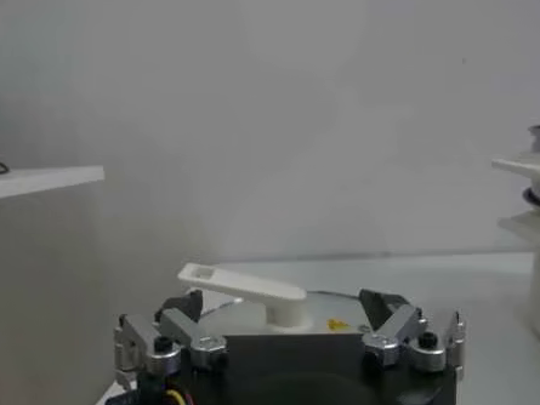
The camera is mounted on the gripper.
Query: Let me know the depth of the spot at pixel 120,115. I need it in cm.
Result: About 73.8 centimeters.
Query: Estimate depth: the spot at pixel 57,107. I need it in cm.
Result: About 75.2 centimeters.
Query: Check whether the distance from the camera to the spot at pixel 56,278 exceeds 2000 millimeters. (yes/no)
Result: No.
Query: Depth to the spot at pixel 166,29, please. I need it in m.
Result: About 0.695 meters.
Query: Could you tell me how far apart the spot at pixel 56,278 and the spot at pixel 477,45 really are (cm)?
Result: About 90.6 centimeters.
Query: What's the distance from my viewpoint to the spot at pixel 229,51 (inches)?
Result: About 27.1 inches.
